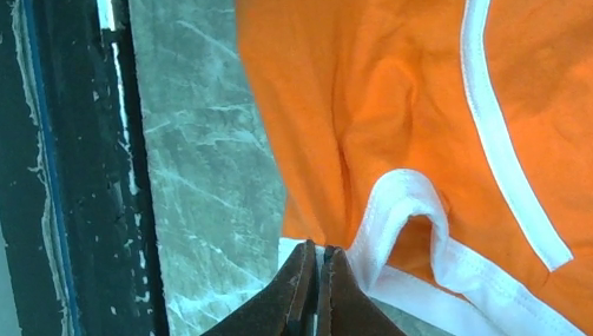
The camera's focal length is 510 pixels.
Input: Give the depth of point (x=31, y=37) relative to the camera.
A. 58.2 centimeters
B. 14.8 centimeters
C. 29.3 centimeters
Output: C. 29.3 centimeters
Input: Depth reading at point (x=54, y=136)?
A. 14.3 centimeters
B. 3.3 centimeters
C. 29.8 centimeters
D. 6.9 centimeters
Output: C. 29.8 centimeters
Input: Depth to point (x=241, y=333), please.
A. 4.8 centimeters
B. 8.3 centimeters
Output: B. 8.3 centimeters
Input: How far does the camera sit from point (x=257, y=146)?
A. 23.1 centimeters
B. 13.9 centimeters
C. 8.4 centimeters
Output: A. 23.1 centimeters
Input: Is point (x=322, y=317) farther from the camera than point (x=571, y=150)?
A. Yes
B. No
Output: B. No
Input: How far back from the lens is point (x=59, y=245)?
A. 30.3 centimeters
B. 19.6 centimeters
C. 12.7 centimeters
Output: A. 30.3 centimeters
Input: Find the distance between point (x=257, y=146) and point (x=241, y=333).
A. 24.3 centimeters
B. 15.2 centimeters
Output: B. 15.2 centimeters
